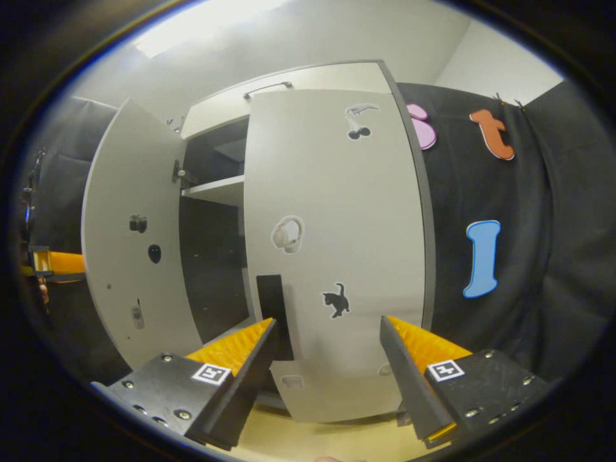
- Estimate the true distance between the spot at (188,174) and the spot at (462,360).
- about 583 mm
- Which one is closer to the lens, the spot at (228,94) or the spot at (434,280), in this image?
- the spot at (434,280)
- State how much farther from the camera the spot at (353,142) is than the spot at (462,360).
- about 221 mm
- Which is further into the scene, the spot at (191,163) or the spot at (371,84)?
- the spot at (191,163)
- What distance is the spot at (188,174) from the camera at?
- about 438 mm
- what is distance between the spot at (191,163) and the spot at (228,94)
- about 228 mm
